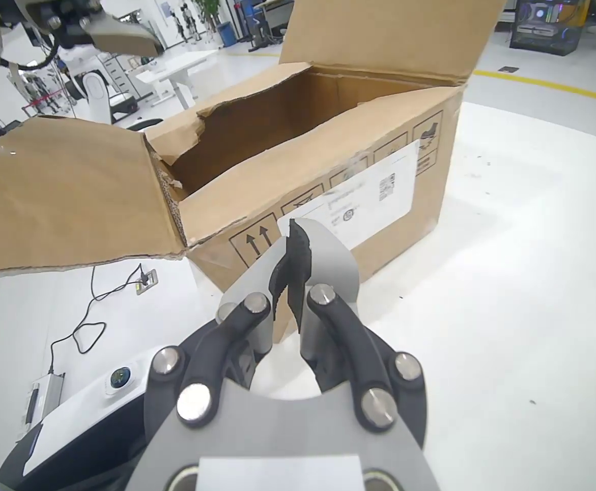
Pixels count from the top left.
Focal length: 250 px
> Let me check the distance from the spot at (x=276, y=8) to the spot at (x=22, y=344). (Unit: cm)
571.9 cm.
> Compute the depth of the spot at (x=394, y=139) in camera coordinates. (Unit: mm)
173 mm.
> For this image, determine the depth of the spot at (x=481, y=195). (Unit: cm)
30.6 cm.
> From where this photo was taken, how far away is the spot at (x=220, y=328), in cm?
8.0 cm.
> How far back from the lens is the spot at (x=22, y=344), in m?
1.166 m.
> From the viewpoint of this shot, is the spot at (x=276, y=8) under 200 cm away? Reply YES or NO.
NO.
